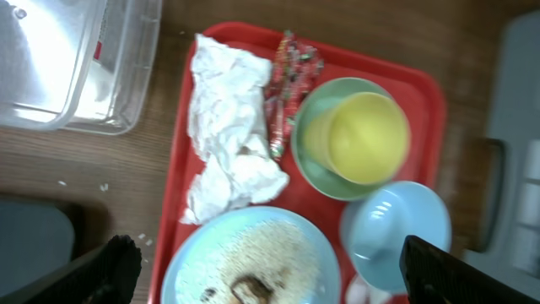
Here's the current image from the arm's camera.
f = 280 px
[request] If the camera rolled a half turn around its lens axis, which side of the image would the smooth small yellow cup be on, right or left?
[reply] left
[request] Would rotating the camera to the left push the red serving tray at (413, 89) further from the centre of view?
[reply] yes
